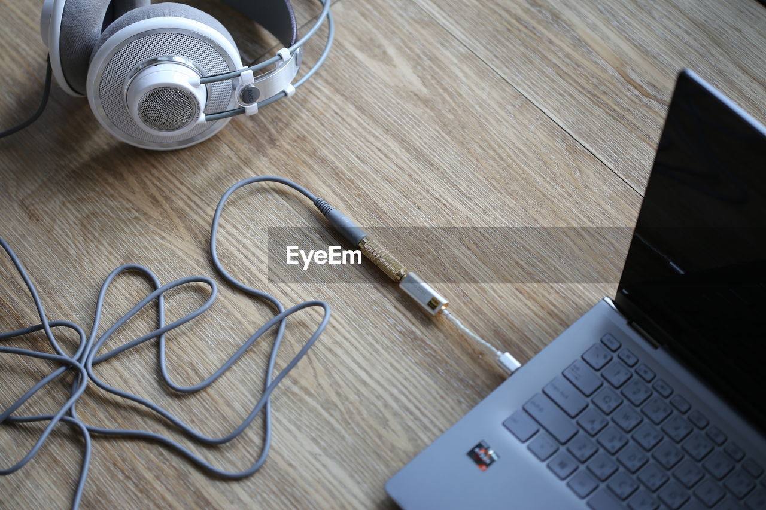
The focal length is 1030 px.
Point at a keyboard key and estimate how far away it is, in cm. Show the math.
Position in the image: (550, 418)
Opposite edges: (530, 398), (571, 437)
Size in the image = √((571 - 530)² + (437 - 398)²) = 57 px
Actual size ≈ 3.2 cm
Depth = focal length · actual size / size in the image = 1030 · 3.2 / 57 = 57.8 cm
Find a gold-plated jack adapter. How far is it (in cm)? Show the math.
Position in the image: (382, 259)
Opposite edges: (361, 240), (403, 277)
Size in the image = √((403 - 361)² + (277 - 240)²) = 56 px
Actual size ≈ 3.5 cm
Depth = focal length · actual size / size in the image = 1030 · 3.5 / 56 = 64.4 cm
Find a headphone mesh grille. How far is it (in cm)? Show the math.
Position in the image: (150, 52)
Opposite edges: (98, 90), (228, 66)
Size in the image = √((228 - 98)² + (90 - 66)²) = 132 px
Actual size ≈ 8.2 cm
Depth = focal length · actual size / size in the image = 1030 · 8.2 / 132 = 64.0 cm
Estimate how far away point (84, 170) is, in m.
0.680
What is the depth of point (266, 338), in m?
0.630
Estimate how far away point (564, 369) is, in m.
0.598
